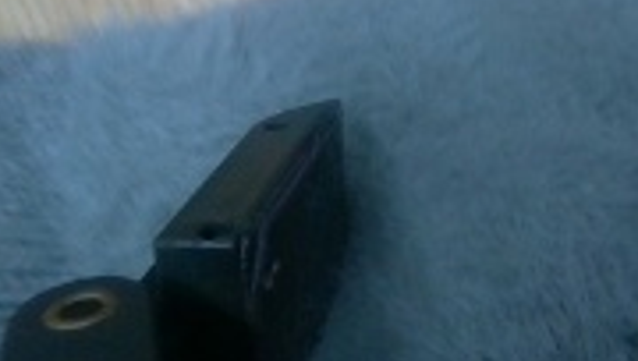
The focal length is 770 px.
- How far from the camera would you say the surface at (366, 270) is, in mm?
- 98 mm
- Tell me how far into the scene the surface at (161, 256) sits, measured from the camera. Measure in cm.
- 7.2 cm
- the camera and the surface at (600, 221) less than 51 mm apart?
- No
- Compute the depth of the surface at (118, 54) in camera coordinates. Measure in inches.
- 4.7 in
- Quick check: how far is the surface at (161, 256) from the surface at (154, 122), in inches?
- 1.7 in
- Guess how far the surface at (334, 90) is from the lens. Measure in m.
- 0.111 m
